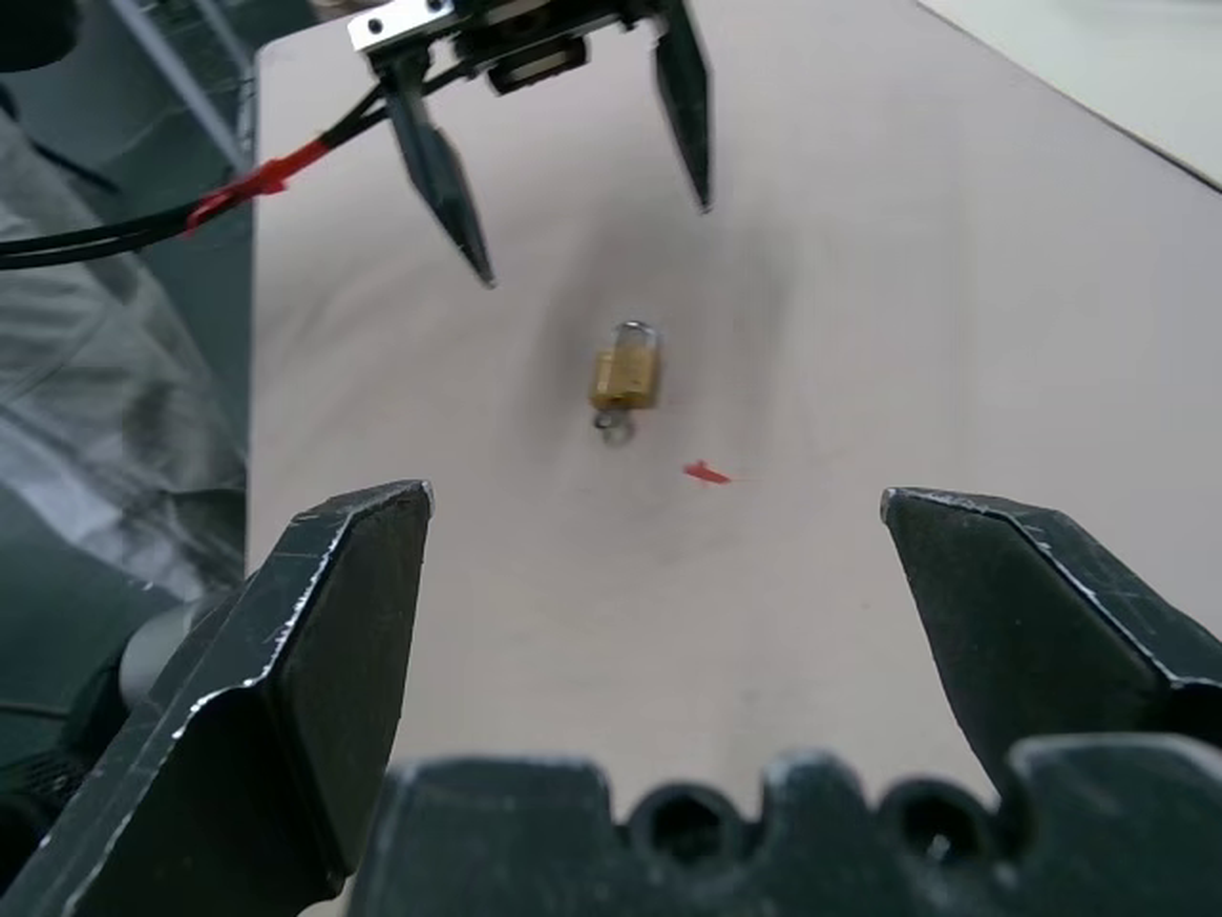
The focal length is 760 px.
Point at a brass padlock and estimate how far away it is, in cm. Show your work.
Location: (631, 367)
Edge pixels: (596, 371), (658, 382)
Apparent size = √((658 - 596)² + (382 - 371)²) = 63 px
Physical size ≈ 2.3 cm
Depth = focal length · physical size / apparent size = 760 · 2.3 / 63 = 27.7 cm
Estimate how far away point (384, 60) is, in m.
0.226
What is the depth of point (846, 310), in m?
0.271
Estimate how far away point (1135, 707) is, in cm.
6.0
